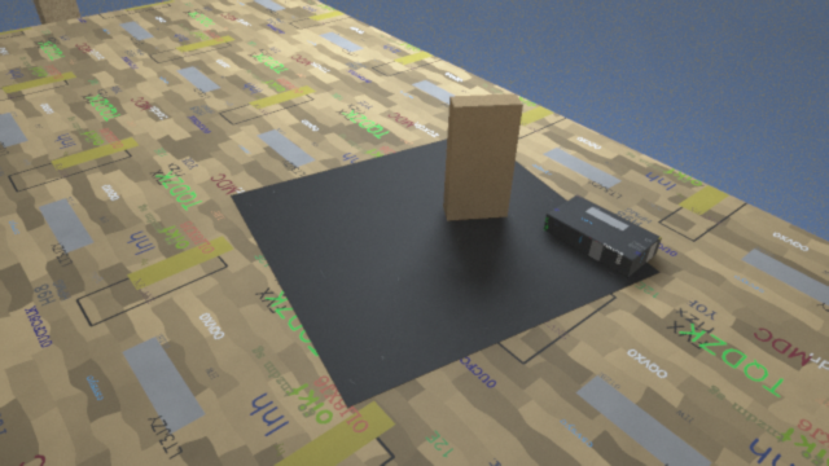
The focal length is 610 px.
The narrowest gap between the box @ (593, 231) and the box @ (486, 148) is 3.5 cm.
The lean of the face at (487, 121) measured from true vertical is 0°.
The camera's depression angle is 38°.
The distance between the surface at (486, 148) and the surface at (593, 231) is 11.3 cm.
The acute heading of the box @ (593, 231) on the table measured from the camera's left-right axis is 47°.
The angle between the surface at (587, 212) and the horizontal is 0°.
